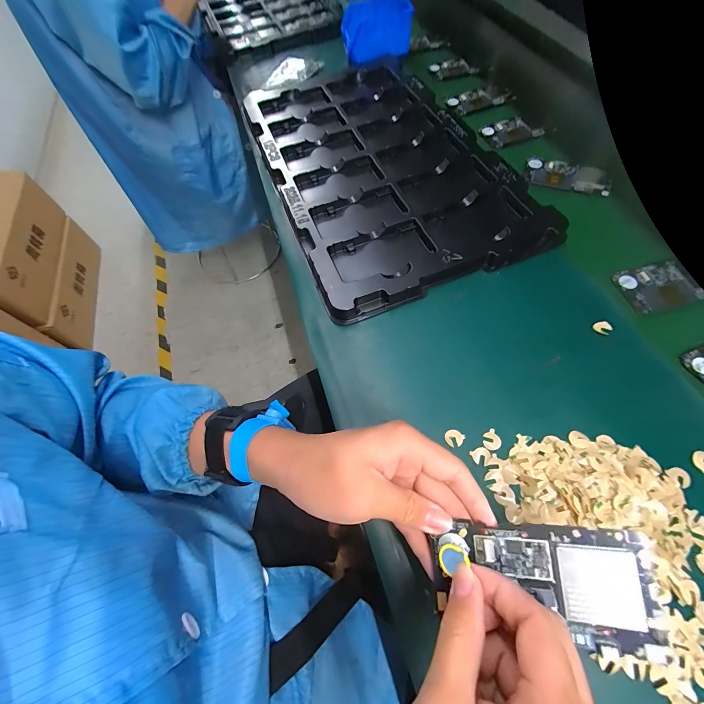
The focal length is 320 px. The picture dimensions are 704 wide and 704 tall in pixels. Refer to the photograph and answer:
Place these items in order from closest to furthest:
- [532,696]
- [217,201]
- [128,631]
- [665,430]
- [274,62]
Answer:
[532,696] < [128,631] < [665,430] < [274,62] < [217,201]

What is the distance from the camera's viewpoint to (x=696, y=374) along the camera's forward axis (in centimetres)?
34.3

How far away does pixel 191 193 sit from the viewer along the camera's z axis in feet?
3.294

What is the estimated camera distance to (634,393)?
1.091 feet

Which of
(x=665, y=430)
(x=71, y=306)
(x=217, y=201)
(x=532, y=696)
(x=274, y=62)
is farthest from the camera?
(x=71, y=306)

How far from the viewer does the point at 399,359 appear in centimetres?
37.1

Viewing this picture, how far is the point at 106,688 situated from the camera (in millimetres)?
167

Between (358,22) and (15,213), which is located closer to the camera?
(358,22)

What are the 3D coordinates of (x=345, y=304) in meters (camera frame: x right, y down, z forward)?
(-0.008, -0.057, 0.384)

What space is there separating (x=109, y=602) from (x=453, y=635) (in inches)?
7.53

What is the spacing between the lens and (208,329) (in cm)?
127.9

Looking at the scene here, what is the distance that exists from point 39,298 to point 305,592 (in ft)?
4.429

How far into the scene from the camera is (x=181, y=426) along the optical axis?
0.277 metres

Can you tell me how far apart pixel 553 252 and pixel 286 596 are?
52.5 centimetres

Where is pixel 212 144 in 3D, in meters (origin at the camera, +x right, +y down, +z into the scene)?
(-0.400, -0.595, 0.914)

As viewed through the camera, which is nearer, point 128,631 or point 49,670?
point 49,670

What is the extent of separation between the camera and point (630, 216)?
1.544ft

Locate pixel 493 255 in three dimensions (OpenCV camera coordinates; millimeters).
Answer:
(179, -122, 403)

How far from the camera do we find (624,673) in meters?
0.237

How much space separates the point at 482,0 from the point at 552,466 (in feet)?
3.935

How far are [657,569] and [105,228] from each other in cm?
181.6

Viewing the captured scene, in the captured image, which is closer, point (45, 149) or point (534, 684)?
point (534, 684)

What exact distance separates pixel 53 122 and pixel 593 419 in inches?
62.25
